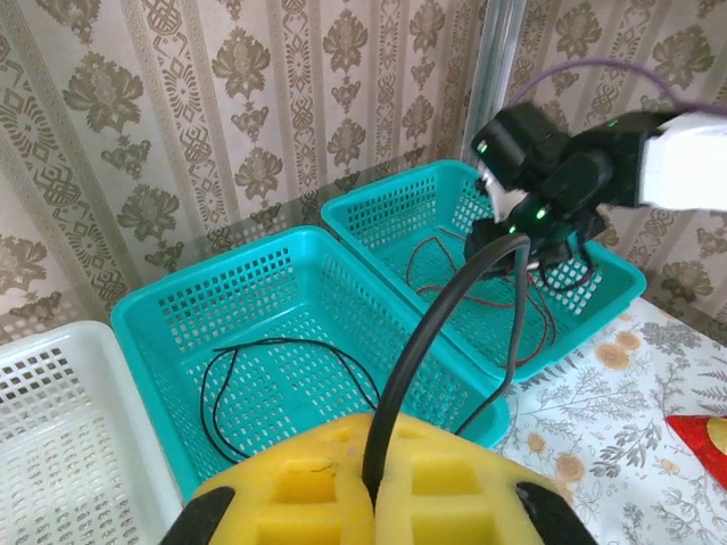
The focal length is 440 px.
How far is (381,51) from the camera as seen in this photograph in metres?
0.588

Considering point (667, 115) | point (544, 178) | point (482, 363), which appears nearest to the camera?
point (667, 115)

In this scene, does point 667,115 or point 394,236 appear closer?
point 667,115

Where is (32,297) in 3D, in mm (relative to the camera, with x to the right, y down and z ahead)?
(-353, 27, 471)

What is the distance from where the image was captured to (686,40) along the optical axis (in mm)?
523

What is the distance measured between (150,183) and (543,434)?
20.18 inches

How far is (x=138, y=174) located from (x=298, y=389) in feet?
0.968

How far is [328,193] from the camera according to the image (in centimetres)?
66.7

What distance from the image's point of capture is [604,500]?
0.433m

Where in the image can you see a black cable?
[298, 340]

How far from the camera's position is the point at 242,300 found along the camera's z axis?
0.564 metres

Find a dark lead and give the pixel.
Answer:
(438, 316)

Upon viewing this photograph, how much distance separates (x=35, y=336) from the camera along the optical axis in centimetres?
43.7

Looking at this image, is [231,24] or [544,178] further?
[231,24]

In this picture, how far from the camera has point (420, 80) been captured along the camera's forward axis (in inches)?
26.05

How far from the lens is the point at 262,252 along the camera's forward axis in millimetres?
548

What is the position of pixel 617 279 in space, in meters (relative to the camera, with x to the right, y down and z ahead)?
(0.311, 0.008, 0.537)

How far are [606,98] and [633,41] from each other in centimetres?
7.6

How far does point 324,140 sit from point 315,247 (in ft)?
0.508
